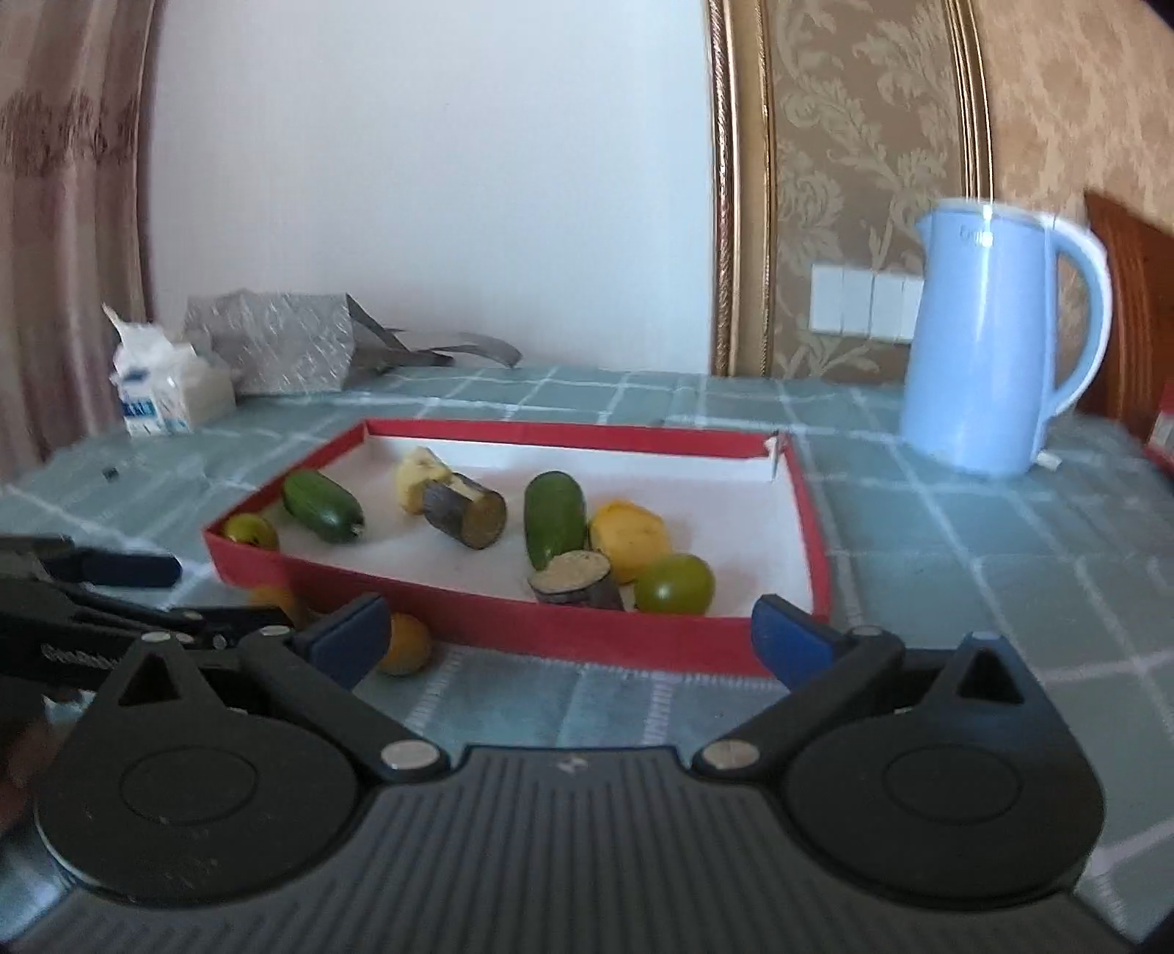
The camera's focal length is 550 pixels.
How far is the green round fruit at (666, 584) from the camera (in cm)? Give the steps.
True size ≈ 3.4 cm
Edges: (635, 584), (715, 584)
Size in the image = 715 − 635 = 80 px
Depth = focal length × true size / size in the image = 550 × 3.4 / 80 = 23.4 cm
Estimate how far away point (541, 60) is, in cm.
67.3
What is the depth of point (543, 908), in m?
0.04
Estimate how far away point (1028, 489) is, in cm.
33.9
